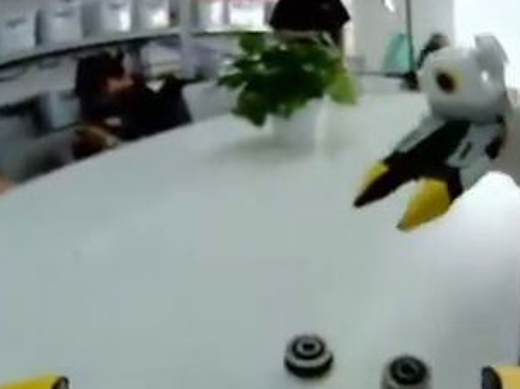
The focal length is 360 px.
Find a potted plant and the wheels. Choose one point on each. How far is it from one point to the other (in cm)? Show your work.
Potted plant: pixel (282, 72), depth ≈ 83.0 cm
Wheels: pixel (306, 357), depth ≈ 29.5 cm
Offset in the image plane ≈ 45.4 cm
Depth offset = 83.0 - 29.5 = 53.5 cm
Total distance = sqrt(offset in the image plane^2 + depth offset^2) = sqrt(45.4^2 + 53.5^2) = 70.2 cm
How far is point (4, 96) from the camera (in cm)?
192.2
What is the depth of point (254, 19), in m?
2.968
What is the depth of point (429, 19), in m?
4.296
